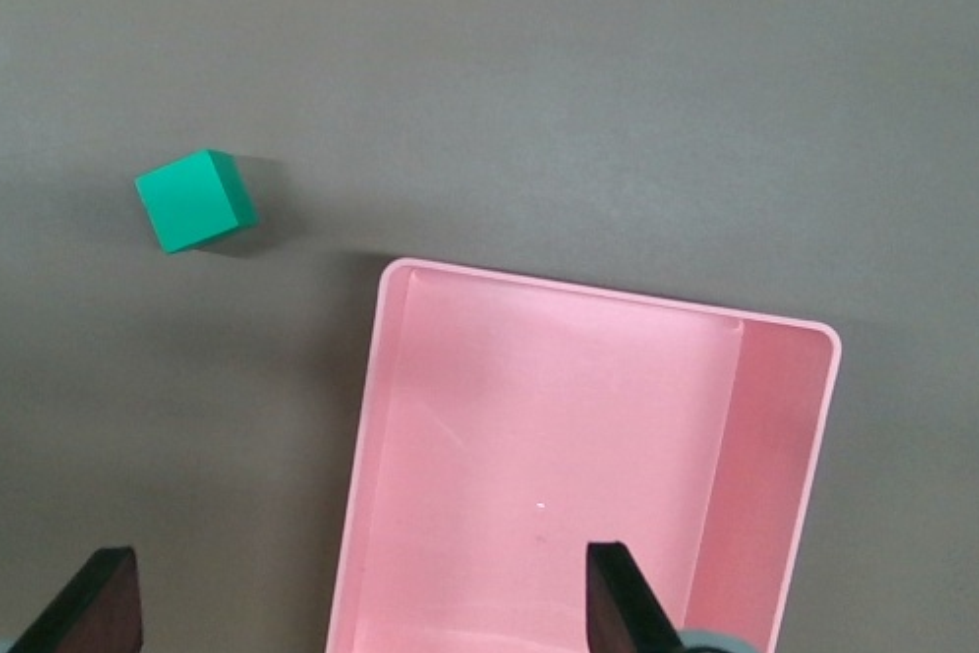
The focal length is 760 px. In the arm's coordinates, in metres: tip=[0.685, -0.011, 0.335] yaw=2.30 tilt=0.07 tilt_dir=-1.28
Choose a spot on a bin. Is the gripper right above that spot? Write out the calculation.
Bin: at (773, 455)
Where the gripper would land: (424, 325)
Offset right in the image ≈ 0.204 m
Offset up in the image ≈ -0.068 m
Image right, in the arm's axes = (cos(yaw), sin(yaw)) = (cos(2.30), sin(2.30)) = (-0.666, 0.746)
Image up, in the arm's axes = (-sin(yaw), cos(yaw)) = (-0.746, -0.666)
Move = offset right × image right + offset up × image up = 0.204 × (-0.666, 0.746) + (-0.068) × (-0.746, -0.666) = (-0.085, 0.197) m
Target = tip + move = (0.685, -0.011) + (-0.085, 0.197) = (0.600, 0.186) m
Length of the move = √((-0.085)² + 0.197²) = 0.215 m
Lined up (within 0.02 m)? 0.215 ≥ 0.02, so no
